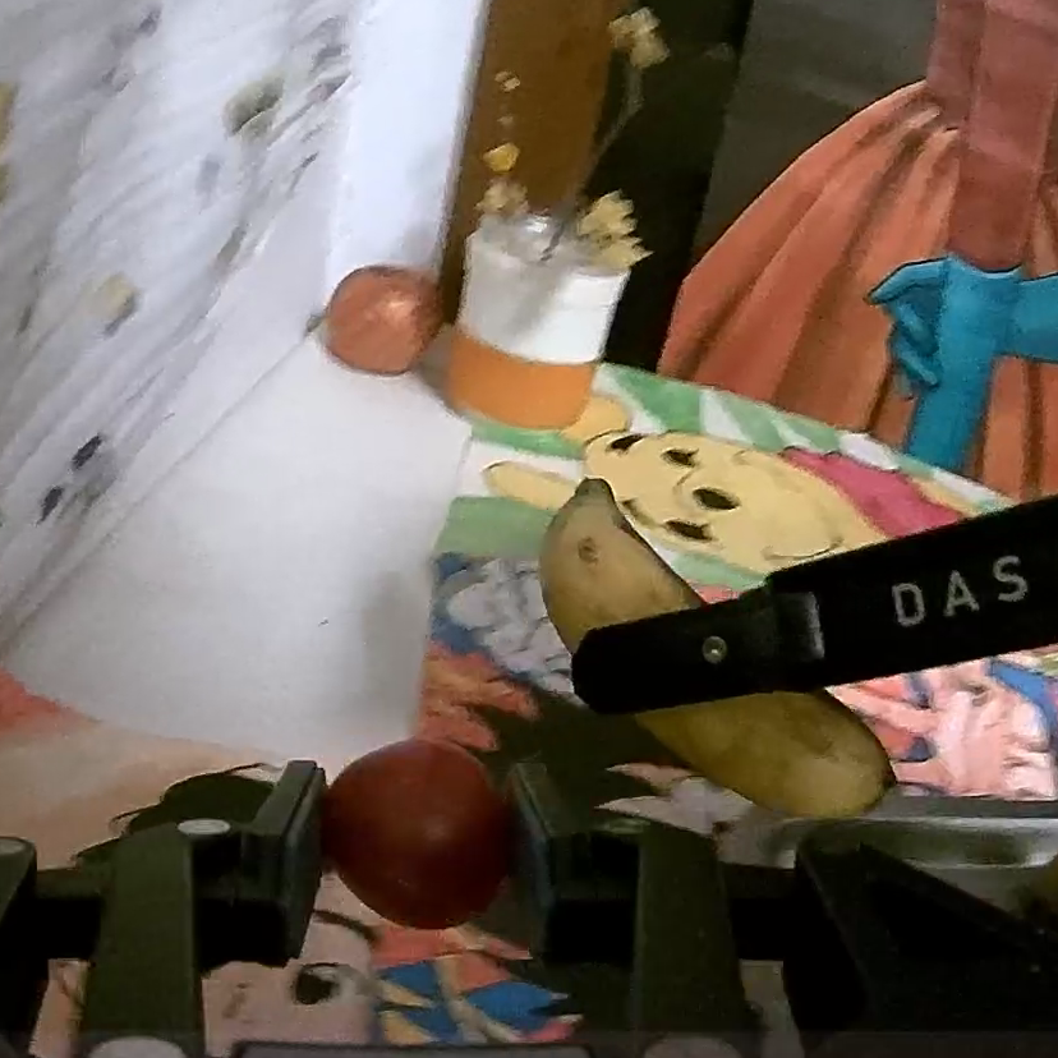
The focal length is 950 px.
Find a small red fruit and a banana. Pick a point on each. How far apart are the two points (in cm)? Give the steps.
Small red fruit: pixel (415, 822), depth ≈ 13.1 cm
Banana: pixel (799, 753), depth ≈ 17.9 cm
Difference in the image plane ≈ 7.8 cm
Depth difference = 17.9 - 13.1 = 4.8 cm
Total distance = sqrt(difference in the image plane^2 + depth difference^2) = sqrt(7.8^2 + 4.8^2) = 9.2 cm
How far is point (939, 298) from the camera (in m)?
0.691
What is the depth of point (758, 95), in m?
0.651
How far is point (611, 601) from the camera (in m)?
0.206
